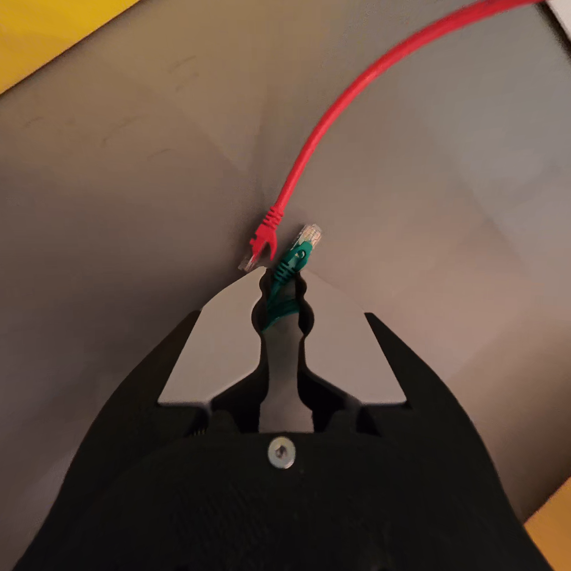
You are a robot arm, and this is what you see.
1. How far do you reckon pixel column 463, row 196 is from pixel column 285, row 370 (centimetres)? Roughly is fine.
It comes to 16 centimetres.
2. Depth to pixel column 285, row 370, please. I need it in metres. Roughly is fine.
Roughly 0.15 metres.
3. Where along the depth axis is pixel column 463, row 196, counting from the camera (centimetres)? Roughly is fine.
It's about 16 centimetres away.
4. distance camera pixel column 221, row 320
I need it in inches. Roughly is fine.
Somewhere near 4 inches.
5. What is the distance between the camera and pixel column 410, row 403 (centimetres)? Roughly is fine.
6 centimetres or so.
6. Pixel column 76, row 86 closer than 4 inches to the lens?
No.
